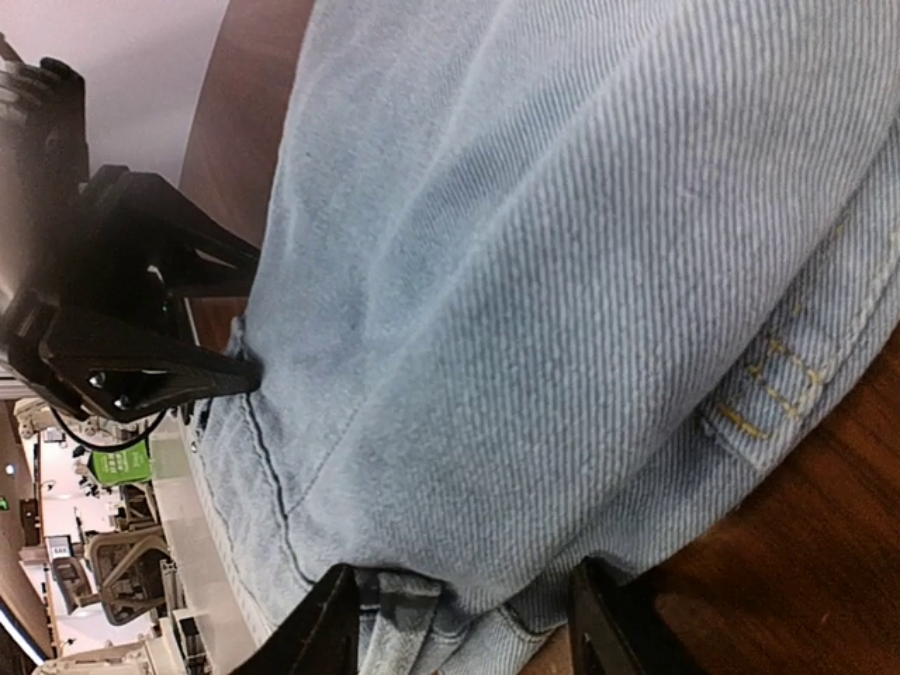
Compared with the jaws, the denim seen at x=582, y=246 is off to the right.
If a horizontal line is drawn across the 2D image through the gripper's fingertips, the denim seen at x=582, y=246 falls above it.
